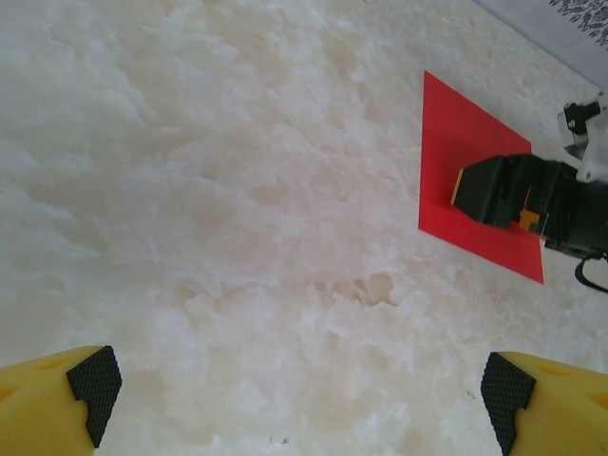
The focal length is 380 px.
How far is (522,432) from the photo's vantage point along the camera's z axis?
0.259ft

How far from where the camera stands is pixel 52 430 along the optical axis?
71 mm

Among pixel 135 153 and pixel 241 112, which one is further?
pixel 241 112

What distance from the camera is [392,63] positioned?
38.7 centimetres

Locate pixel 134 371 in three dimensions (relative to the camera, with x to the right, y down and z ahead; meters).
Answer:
(-0.088, 0.076, 0.199)

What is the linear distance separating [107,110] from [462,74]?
15.96 inches

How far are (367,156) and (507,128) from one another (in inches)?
10.17

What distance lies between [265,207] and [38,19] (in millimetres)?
179

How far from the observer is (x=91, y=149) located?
8.59 inches

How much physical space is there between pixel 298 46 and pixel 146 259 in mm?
227

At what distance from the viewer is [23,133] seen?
0.20 m

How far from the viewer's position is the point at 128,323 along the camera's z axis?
20.4cm

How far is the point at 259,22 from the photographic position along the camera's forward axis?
1.017 ft

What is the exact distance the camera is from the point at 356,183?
31.6cm

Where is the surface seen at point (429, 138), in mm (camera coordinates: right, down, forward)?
(136, -96, 385)

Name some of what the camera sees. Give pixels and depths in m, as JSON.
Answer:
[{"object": "sheet", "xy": [465, 132], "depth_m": 0.420}, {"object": "bare marbled table", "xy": [237, 189], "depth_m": 0.259}]

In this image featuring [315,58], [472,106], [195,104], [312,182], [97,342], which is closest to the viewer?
[97,342]

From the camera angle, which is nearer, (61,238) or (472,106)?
(61,238)
